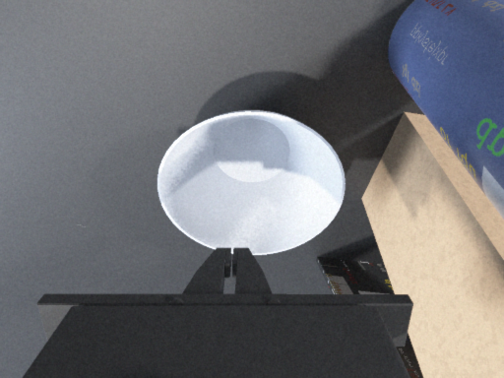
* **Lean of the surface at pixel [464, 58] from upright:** 0 deg
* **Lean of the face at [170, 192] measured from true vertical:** 26 deg
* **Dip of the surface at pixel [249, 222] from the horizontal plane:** 58 deg
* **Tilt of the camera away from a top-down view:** 40 deg
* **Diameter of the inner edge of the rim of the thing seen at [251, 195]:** 0.10 m
